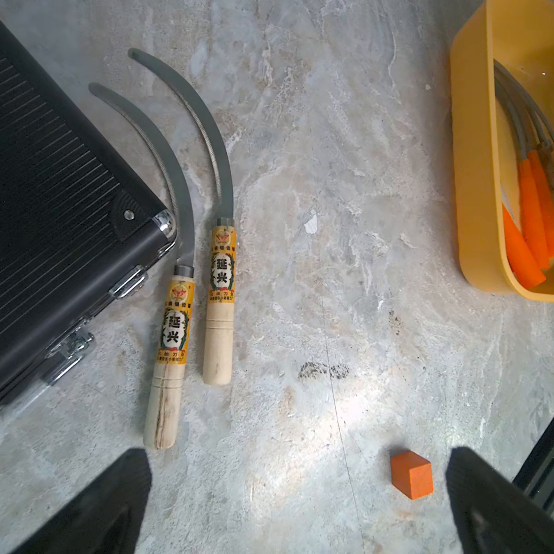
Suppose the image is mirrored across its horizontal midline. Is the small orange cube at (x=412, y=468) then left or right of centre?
Right.

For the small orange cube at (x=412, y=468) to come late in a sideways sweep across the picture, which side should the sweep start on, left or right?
Left.

